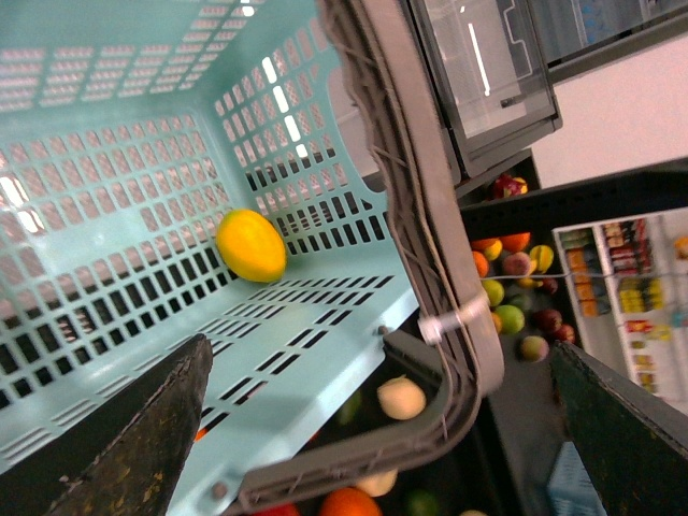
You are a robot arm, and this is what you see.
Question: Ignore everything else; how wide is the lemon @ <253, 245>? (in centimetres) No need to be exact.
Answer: 6 cm

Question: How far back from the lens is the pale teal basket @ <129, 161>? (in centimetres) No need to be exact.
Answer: I'd estimate 37 cm.

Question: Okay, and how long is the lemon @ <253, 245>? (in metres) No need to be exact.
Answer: It's 0.08 m long.

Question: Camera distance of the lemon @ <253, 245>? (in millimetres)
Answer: Maybe 391 mm.

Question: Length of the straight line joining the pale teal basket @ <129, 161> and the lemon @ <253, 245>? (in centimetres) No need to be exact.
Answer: Approximately 13 cm.

